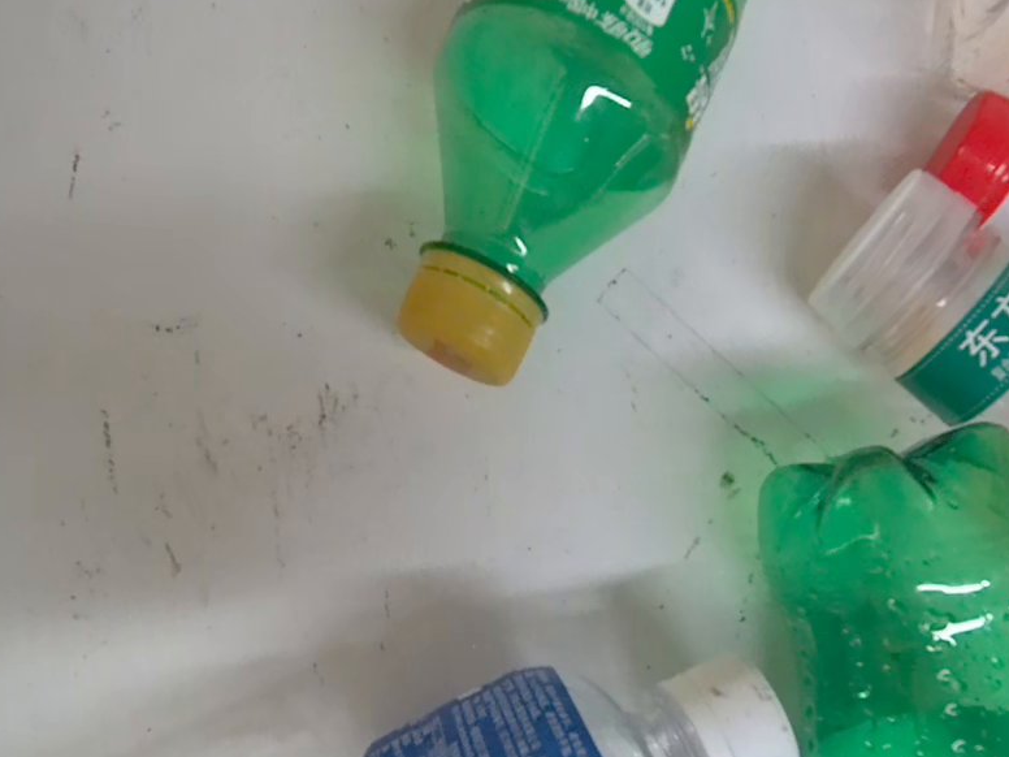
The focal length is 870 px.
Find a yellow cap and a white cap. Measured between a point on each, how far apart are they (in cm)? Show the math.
Yellow cap: at (475, 314), depth: about 18.8 cm
White cap: at (727, 704), depth: about 18.9 cm
Offset in the image plane: about 9.6 cm
Depth offset = 18.9 - 18.8 = 0.1 cm
Distance = sqrt(offset in the image plane^2 + depth offset^2) = sqrt(9.6^2 + 0.1^2) = 9.6 cm
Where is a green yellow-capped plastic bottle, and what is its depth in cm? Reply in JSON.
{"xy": [597, 21], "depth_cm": 17.8}
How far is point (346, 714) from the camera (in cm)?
22.1
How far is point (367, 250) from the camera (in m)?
0.228
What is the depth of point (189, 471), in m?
0.221
